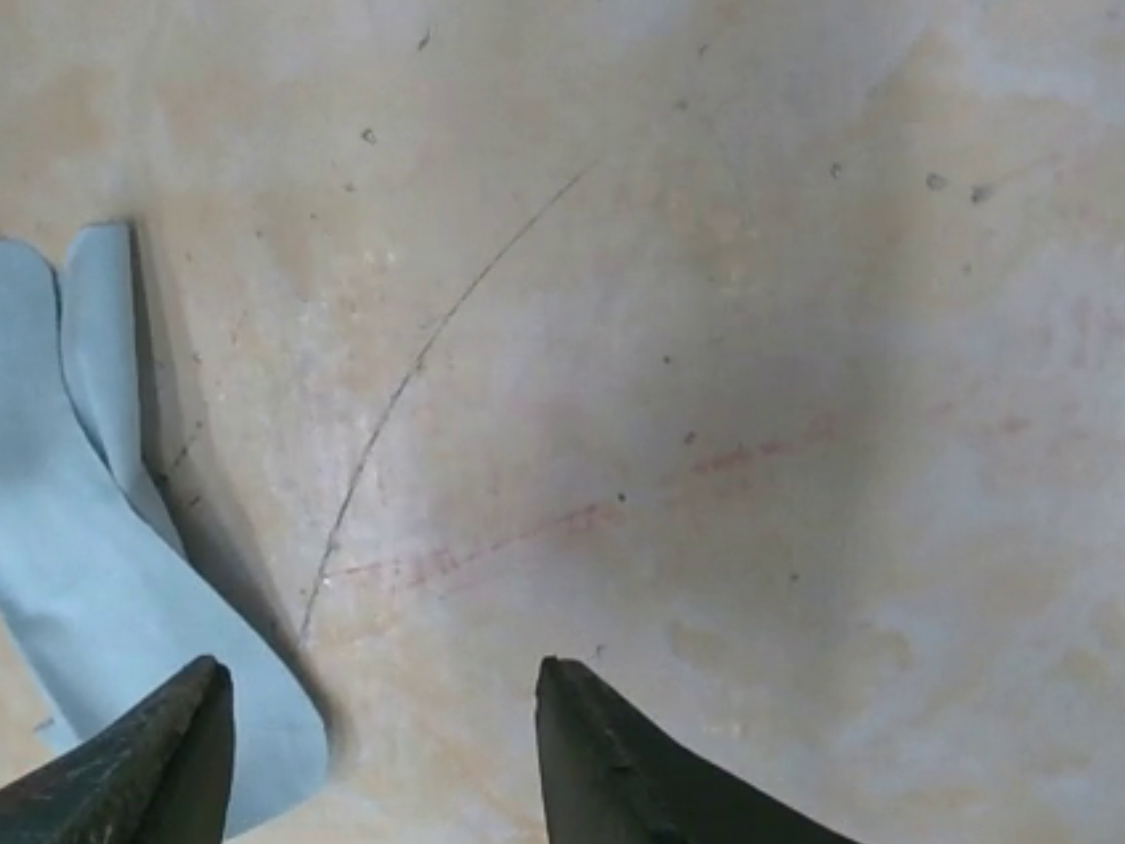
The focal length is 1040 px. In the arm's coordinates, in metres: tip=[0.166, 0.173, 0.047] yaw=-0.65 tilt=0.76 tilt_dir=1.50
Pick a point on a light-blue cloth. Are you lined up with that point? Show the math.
Light-blue cloth: at (59, 518)
Where the gripper would land if lowered vertically: (497, 598)
Offset right in the image ≈ -0.085 m
Offset up in the image ≈ 0.008 m
Image right, in the arm's axes = (cos(yaw), sin(yaw)) = (cos(-0.65), sin(-0.65)) = (0.796, -0.605)
Image up, in the arm's axes = (-sin(yaw), cos(yaw)) = (0.605, 0.796)
Move = offset right * image right + offset up * image up = -0.085 * (0.796, -0.605) + 0.008 * (0.605, 0.796) = (-0.063, 0.058) m
Target = tip + move = (0.166, 0.173) + (-0.063, 0.058) = (0.103, 0.231) m
Distance to move = sqrt((-0.063)^2 + 0.058^2) = 0.086 m
Lined up (within 0.02 m)? 0.086 >= 0.02, so no
